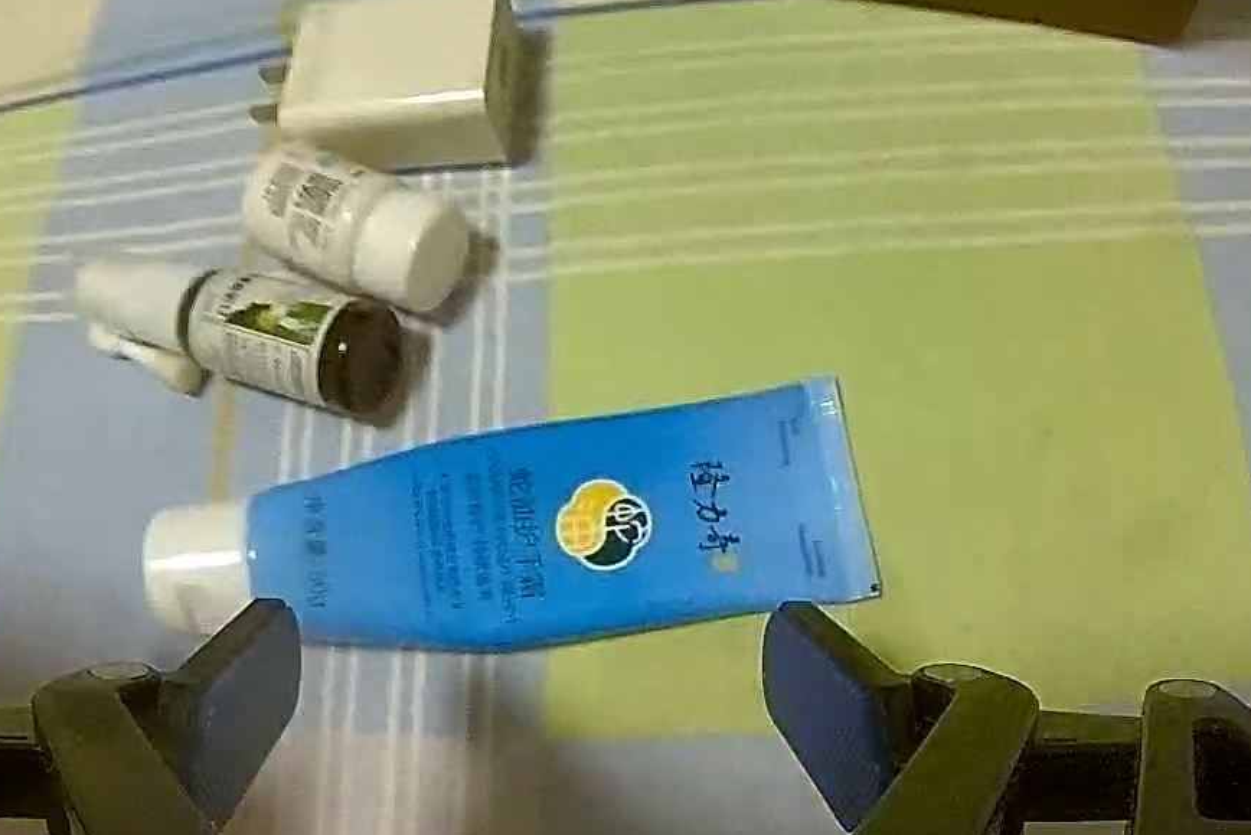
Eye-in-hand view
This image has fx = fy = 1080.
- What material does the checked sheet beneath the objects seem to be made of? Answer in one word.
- Fabric
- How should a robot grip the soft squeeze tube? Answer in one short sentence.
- Grip it gently across its body so the contents aren't squeezed out.
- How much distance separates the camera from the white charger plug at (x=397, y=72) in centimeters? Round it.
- 24 centimetres.
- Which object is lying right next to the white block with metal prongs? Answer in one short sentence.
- A small white bottle with a white cap is lying right next to it.
